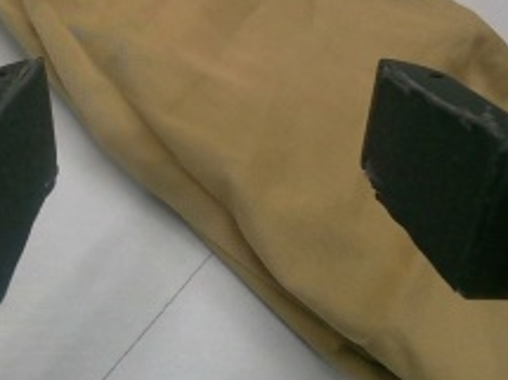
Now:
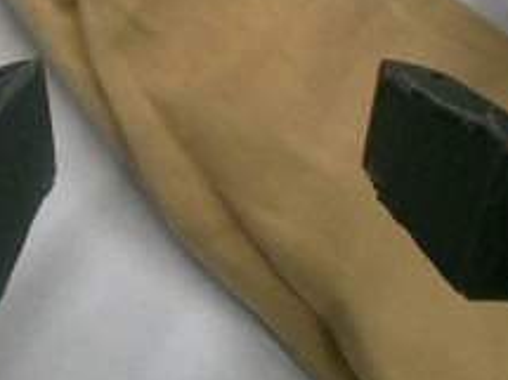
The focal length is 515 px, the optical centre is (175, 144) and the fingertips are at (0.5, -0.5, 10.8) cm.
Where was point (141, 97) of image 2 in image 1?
[65, 31]
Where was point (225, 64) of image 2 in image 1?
[135, 1]
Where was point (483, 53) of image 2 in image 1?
out of view
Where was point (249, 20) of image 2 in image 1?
out of view
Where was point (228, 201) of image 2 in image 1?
[140, 111]
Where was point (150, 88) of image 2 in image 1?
[72, 24]
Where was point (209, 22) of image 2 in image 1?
out of view
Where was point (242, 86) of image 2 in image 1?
[149, 17]
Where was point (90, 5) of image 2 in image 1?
out of view
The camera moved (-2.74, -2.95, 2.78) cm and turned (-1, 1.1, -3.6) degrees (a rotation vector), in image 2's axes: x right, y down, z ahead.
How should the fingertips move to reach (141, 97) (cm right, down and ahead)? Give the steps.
In image 1: (65, 31)
Lens distortion: small
Corrected for the turn = (65, 31) rotated by (1, -1.1, 3.6) degrees = (62, 14)
Shift in y = 14 − 97 = -83 px
Pixels from centre = 14 − 144 = -130 px
Depth = (focal length × move down − pixels from centre × move ahead) / shift = (515 × (-2.95) − (-130) × 2.78) / (-83) = (-1519.25 − (-361.4)) / (-83) = -1157.85 / (-83) = 13.9 cm
Right of the camera = (x − centre x) × depth / focal length = (141 − 175) × 13.9 / 515 = -0.9 cm
Down from the camera = (y − centre y) × depth / focal length = (97 − 144) × 13.9 / 515 = -1.3 cm
Offset = (right, down, depth) − fingertips = (-0.9, -1.3, 13.9) − (0.5, -0.5, 10.8) = (-1.4, -0.8, 3.1) cm
Between the fingers? no
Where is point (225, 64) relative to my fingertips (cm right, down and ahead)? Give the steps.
In image 1: (135, 1)
Lens distortion: small
Corrected for the turn = (135, 1) rotated by (1, -1.1, 3.6) degrees = (134, -12)
Shift in x = 134 − 225 = -91 px
Pixels from centre = 134 − 175 = -41 px
Depth = (focal length × move right − pixels from centre × move ahead) / shift = (515 × (-2.74) − (-41) × 2.78) / (-91) = (-1411.1 − (-113.98)) / (-91) = -1297.12 / (-91) = 14.3 cm
Right of the camera = (x − centre x) × depth / focal length = (225 − 175) × 14.3 / 515 = 1.4 cm
Down from the camera = (y − centre y) × depth / focal length = (64 − 144) × 14.3 / 515 = -2.2 cm
Offset = (right, down, depth) − fingertips = (1.4, -2.2, 14.3) − (0.5, -0.5, 10.8) = (0.9, -1.7, 3.5) cm
Between the fingers? no
